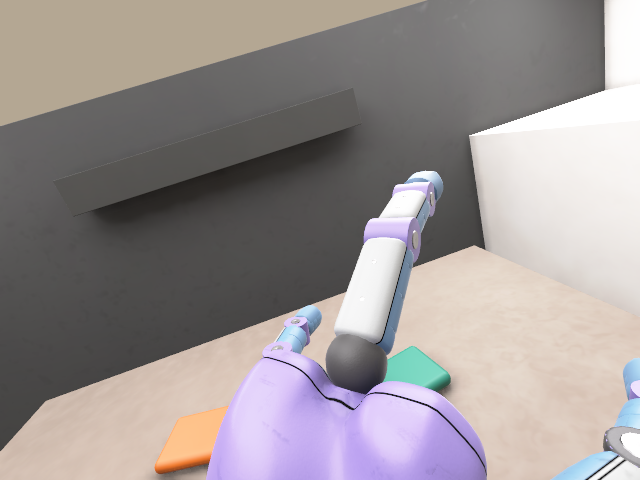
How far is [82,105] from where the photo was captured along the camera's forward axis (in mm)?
998

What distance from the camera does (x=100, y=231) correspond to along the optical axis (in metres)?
1.11

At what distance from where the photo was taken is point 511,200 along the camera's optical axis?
3.721ft

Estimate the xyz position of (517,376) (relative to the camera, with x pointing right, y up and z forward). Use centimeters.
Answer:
(33.7, -23.3, 52.5)

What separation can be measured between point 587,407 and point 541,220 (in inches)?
29.55

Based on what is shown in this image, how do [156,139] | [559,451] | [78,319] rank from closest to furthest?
[559,451]
[156,139]
[78,319]

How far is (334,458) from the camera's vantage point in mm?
93

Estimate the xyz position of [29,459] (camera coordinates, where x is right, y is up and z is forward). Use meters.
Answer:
(-0.657, -0.497, 0.695)

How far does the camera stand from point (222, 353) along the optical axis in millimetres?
860

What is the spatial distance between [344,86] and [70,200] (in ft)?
3.25

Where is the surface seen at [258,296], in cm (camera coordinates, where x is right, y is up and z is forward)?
(-25.5, -23.4, 127.4)

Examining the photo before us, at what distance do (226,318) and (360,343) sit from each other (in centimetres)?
126.6

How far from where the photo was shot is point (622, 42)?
1.18 m

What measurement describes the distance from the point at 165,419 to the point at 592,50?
1928 mm

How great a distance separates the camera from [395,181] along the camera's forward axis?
1241mm

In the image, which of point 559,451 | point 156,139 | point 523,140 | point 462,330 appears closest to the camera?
point 559,451

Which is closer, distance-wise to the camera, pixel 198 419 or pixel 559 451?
pixel 559 451

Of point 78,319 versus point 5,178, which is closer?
point 5,178

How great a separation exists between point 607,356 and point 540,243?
656 mm

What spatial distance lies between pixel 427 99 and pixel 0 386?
1992 mm

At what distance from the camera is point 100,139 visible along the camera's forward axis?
1.03m

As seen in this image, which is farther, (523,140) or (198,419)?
(523,140)

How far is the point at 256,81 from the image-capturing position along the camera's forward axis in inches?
41.87
